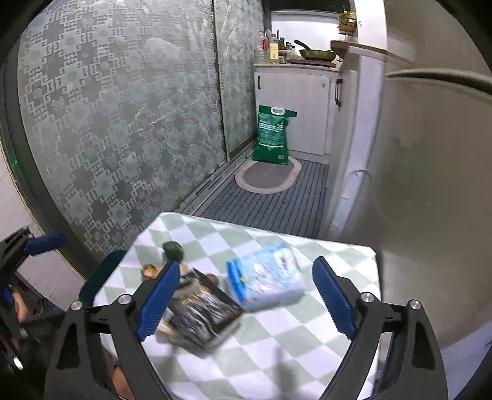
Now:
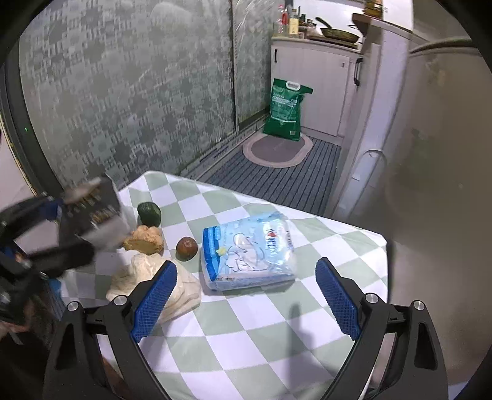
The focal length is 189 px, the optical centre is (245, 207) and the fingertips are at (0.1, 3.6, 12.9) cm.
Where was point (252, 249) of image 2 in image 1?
[270, 274]
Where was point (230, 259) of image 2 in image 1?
[253, 284]
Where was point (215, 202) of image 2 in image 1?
[230, 238]
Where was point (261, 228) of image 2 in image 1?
[274, 257]
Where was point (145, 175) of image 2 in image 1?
[161, 216]
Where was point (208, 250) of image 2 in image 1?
[233, 279]
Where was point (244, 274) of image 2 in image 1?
[265, 294]
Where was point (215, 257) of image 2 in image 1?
[240, 283]
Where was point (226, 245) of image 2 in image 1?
[247, 273]
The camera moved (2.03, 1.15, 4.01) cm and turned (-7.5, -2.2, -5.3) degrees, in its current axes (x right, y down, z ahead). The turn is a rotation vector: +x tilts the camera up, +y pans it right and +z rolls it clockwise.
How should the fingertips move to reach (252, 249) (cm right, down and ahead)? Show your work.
In image 1: (270, 274)
Lens distortion: too large to triangulate
Depth by eye ≈ 14.3 cm
Right of the camera = (x - centre x) · depth / focal length = (252 - 245) · 14.3 / 189 = 0.5 cm
Down from the camera = (y - centre y) · depth / focal length = (249 - 207) · 14.3 / 189 = 3.2 cm
Offset = (right, down, depth) - fingertips = (0.5, 3.2, 14.3) - (0.1, 3.6, 12.9) = (0.4, -0.4, 1.4) cm
Between the fingers? maybe
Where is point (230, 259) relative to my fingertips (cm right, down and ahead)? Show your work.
In image 1: (253, 284)
Lens distortion: small
With the camera's turn undone = (253, 284) rotated by (7.5, 2.2, 5.3) degrees = (254, 257)
Parallax in x = 254 - 230 = 24 px
Pixels from centre = 254 - 245 = 9 px
Depth = (focal length · move right - pixels from centre · move ahead) / parallax = (189 · 2.03 - 9 · 4.01) / 24 = (383.67 - 36.09) / 24 = 347.58 / 24 = 14.5 cm
Right of the camera = (x - centre x) · depth / focal length = (230 - 245) · 14.5 / 189 = -1.2 cm
Down from the camera = (y - centre y) · depth / focal length = (259 - 207) · 14.5 / 189 = 4.0 cm
Offset = (right, down, depth) - fingertips = (-1.2, 4.0, 14.5) - (0.1, 3.6, 12.9) = (-1.3, 0.4, 1.6) cm
Between the fingers? maybe
